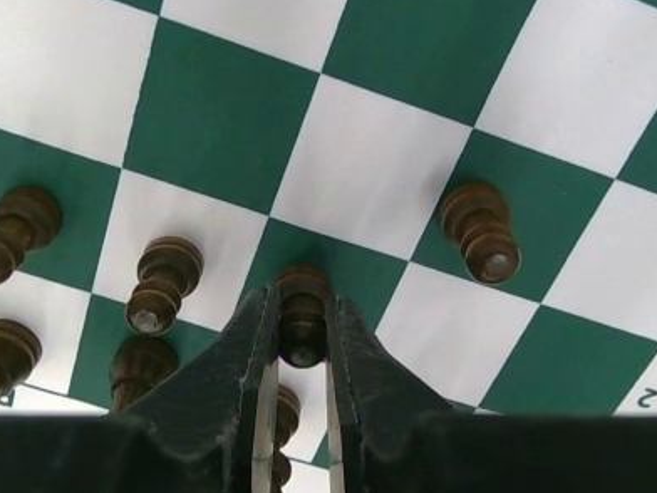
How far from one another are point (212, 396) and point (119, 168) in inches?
3.27

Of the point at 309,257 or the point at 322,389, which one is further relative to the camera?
the point at 322,389

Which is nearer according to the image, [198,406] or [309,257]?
[198,406]

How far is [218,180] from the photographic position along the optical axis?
15.5cm

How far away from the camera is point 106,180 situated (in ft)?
0.51

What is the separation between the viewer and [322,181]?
15.5 centimetres

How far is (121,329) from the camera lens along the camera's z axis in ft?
0.57

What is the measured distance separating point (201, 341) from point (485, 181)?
0.09 metres

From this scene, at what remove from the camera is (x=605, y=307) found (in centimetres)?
17.2

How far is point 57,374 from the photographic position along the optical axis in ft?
0.60

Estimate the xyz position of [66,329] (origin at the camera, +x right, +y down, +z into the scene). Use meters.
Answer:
(-0.070, 0.022, 0.175)

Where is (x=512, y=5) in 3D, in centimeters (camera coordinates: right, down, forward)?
(3.8, -5.0, 13.7)

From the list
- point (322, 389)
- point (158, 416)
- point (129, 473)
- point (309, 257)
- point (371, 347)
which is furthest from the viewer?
point (322, 389)

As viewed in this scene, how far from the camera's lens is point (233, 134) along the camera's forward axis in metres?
0.15

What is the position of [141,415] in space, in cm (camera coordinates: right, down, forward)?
(-2.3, 2.1, 8.1)

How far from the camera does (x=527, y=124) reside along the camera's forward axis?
0.488 feet

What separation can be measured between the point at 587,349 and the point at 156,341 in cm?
11.5

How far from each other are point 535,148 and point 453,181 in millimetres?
20

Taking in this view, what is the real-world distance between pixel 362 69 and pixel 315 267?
4.9 cm

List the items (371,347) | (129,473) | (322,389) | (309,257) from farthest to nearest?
(322,389) → (309,257) → (371,347) → (129,473)

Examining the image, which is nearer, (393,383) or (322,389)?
(393,383)

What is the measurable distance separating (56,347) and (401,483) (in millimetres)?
155

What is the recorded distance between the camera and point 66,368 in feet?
0.59
